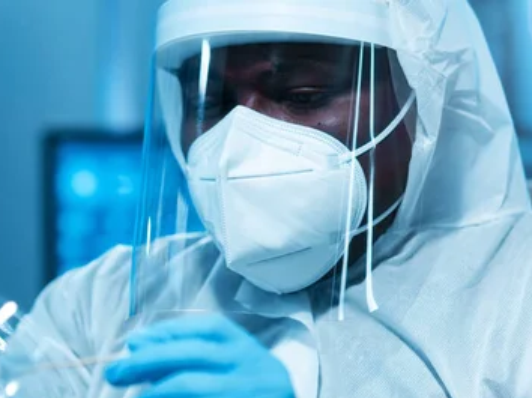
spatial distance the white face mask at [280, 197] to the face shield at [269, 167] (inches) = 0.9
the face shield range from camera (inches) = 40.1
the white face mask distance from viewpoint (inches) = 40.0
real distance the point at [157, 167] to the point at [278, 77] (inches) = 4.9
the point at [395, 277] / the point at [453, 260] distance (inches) = 1.9
